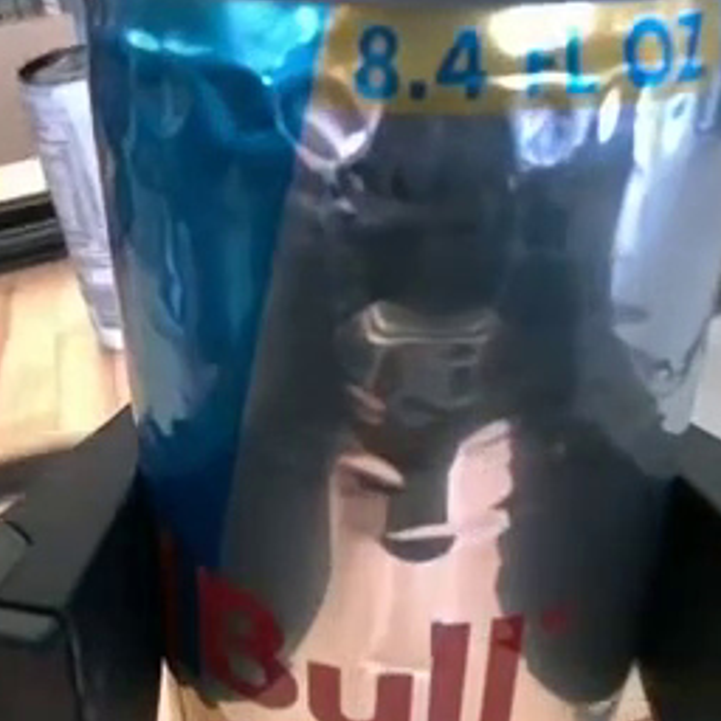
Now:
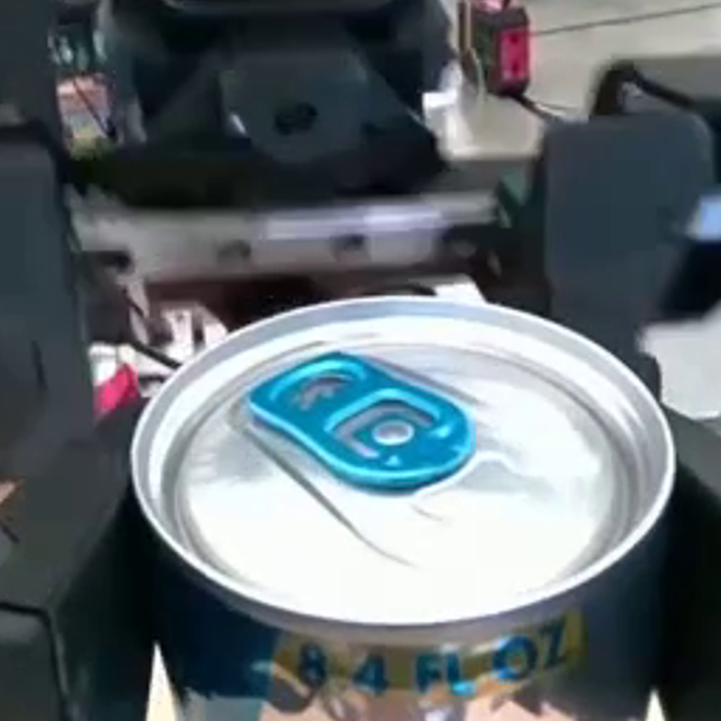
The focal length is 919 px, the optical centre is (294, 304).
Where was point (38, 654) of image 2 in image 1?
on the gripper
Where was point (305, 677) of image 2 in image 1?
moved
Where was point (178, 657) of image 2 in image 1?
on the gripper
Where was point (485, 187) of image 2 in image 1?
moved
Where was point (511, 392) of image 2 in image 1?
moved
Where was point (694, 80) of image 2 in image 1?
moved
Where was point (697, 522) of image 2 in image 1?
on the gripper
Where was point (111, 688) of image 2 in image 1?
on the gripper
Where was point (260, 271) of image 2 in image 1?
out of view
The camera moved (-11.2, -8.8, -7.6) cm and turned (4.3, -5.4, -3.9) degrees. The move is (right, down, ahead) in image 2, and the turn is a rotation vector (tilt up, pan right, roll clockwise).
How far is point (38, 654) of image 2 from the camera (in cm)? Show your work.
Same point in image 1: it moves with the camera, so can't triangulate
Estimated depth ≈ 5.9 cm
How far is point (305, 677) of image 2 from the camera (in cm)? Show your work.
Same point in image 1: it moved, so can't triangulate
Estimated depth ≈ 7.6 cm
